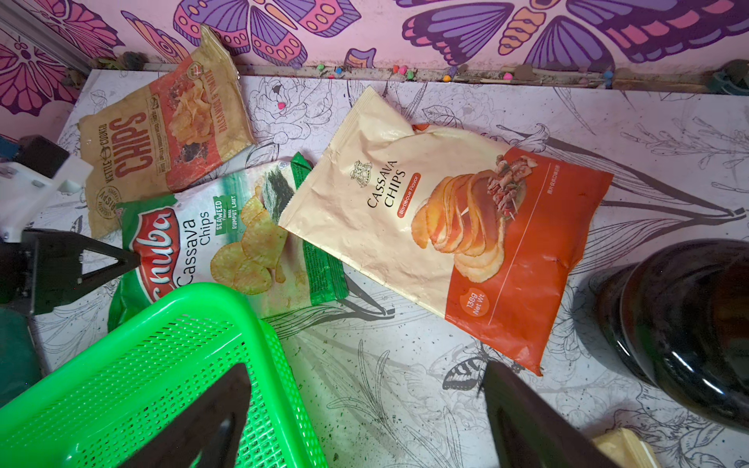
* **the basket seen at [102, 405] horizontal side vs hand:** left
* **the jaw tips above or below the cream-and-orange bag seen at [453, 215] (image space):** below
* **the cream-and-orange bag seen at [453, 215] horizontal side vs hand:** right
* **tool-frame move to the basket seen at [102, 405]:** 289 mm left, 199 mm down and 111 mm forward
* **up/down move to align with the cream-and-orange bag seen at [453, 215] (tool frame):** 23 mm down
